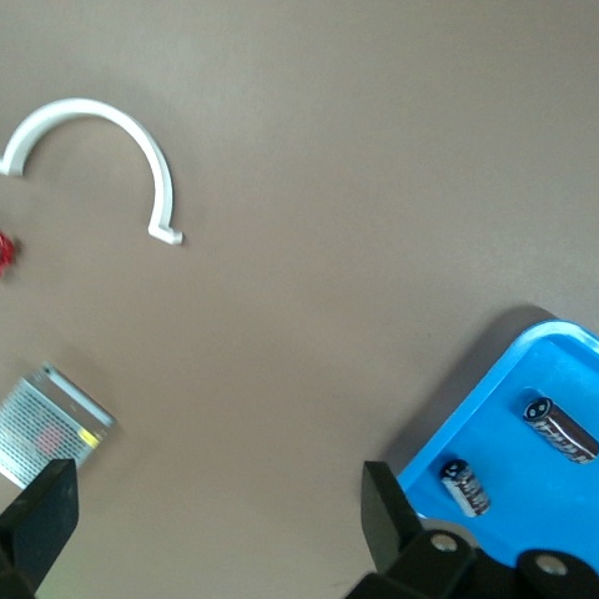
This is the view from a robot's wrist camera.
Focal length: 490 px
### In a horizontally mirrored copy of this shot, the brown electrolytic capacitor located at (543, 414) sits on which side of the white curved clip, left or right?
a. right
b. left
b

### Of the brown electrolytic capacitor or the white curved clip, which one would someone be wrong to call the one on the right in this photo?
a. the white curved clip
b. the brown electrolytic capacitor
a

